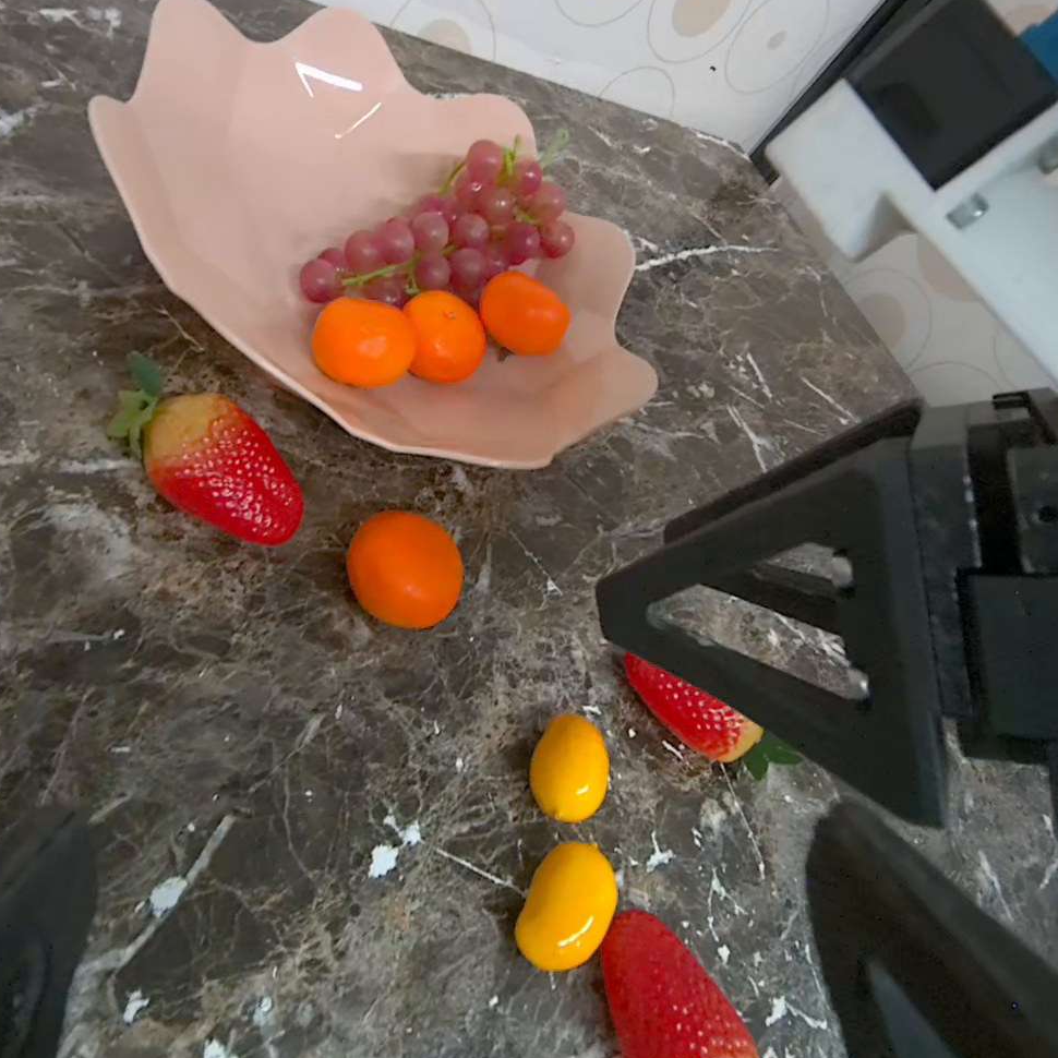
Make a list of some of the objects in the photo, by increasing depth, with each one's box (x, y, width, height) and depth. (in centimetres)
small yellow fruit: [515, 843, 103, 129]; 23.0 cm
red strawberry: [109, 354, 195, 191]; 24.2 cm
orange fruit: [347, 512, 117, 117]; 25.2 cm
small yellow fruit: [529, 714, 81, 108]; 25.3 cm
orange fruit: [312, 298, 106, 90]; 29.7 cm
orange fruit: [404, 290, 82, 93]; 32.7 cm
orange fruit: [479, 272, 91, 84]; 33.4 cm
red grape bunch: [299, 132, 275, 174]; 36.0 cm

